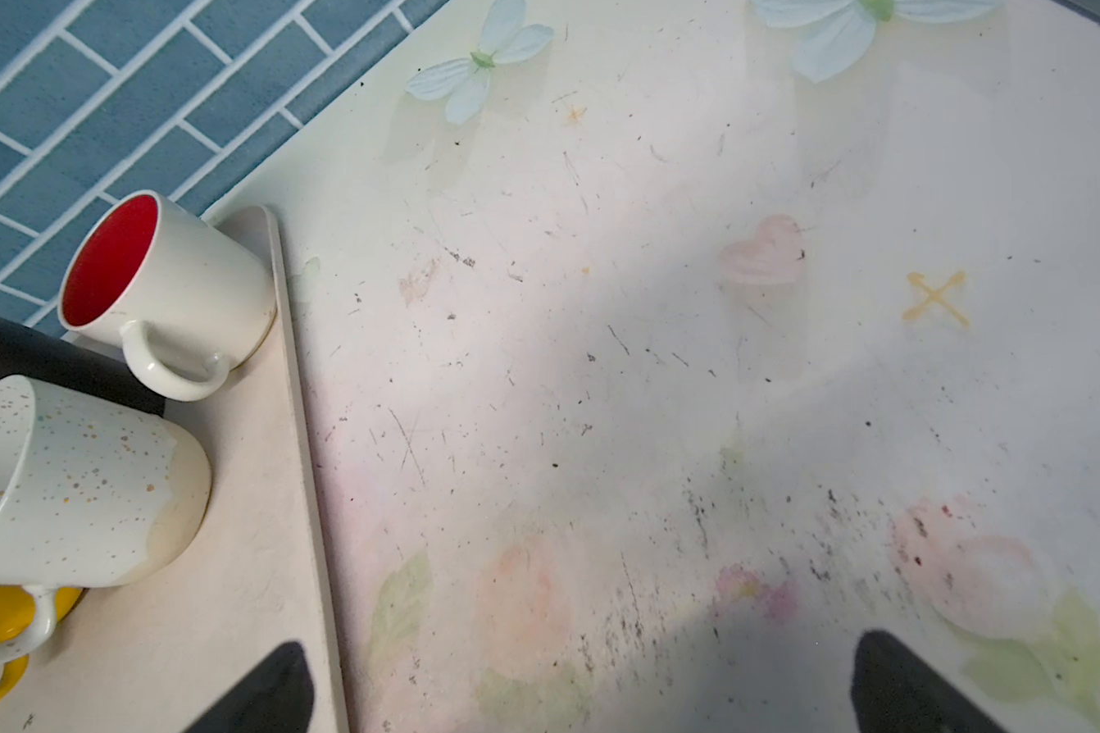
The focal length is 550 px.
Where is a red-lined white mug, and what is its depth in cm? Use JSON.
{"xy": [165, 289], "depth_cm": 30.4}
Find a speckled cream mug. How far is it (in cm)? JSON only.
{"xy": [67, 487], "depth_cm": 25.7}
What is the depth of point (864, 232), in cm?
23.2
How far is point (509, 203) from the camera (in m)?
0.323
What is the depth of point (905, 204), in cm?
23.0
